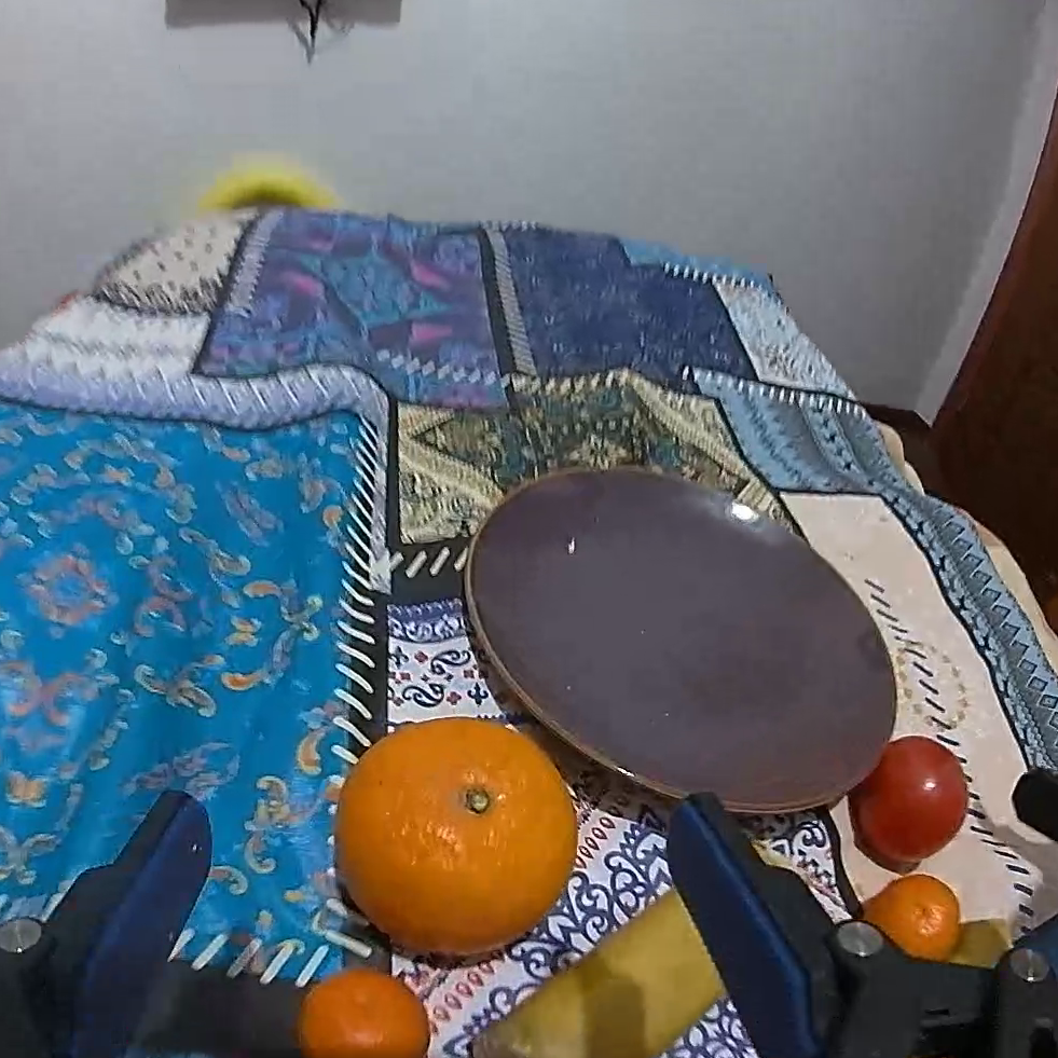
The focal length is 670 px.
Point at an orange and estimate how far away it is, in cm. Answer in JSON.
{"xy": [453, 814], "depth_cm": 15.7}
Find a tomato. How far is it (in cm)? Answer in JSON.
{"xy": [909, 805], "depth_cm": 19.0}
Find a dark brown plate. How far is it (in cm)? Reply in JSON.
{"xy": [663, 624], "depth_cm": 27.0}
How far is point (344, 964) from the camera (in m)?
0.170
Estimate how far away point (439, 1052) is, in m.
0.154
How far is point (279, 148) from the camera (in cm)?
95.6
